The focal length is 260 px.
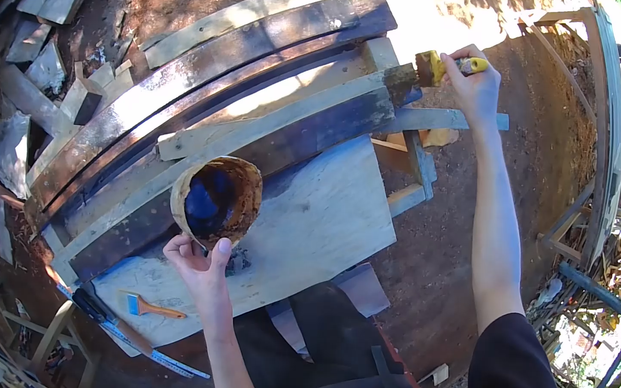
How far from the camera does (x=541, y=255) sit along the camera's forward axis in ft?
6.716

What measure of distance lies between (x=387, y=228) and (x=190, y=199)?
429 mm

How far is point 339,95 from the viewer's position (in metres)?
0.445

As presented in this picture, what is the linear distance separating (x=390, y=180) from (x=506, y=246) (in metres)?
1.036

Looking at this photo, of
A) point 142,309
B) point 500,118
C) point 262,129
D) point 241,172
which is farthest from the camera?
point 500,118

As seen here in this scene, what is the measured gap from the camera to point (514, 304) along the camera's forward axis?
0.883 ft

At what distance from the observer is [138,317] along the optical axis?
51.9cm

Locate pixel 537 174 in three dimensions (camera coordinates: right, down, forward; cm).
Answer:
(200.6, -20.9, 169.7)

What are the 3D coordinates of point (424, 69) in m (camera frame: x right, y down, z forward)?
(0.210, -0.240, 0.423)

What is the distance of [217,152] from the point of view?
43.3 centimetres

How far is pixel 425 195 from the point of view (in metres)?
0.622

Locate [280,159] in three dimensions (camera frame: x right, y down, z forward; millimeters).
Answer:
(-52, -60, 452)

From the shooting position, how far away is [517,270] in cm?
29.8

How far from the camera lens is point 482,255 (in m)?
0.330

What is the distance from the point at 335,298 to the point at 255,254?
0.728ft

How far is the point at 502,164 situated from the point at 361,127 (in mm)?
256

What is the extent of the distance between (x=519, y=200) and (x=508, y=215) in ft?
6.840

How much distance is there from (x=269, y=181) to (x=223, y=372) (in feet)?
1.144

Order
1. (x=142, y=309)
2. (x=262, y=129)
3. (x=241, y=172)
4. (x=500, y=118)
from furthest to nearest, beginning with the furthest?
(x=500, y=118)
(x=142, y=309)
(x=262, y=129)
(x=241, y=172)

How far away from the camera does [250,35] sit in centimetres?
37.6

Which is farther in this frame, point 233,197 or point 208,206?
point 233,197

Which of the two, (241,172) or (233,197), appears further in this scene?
(233,197)
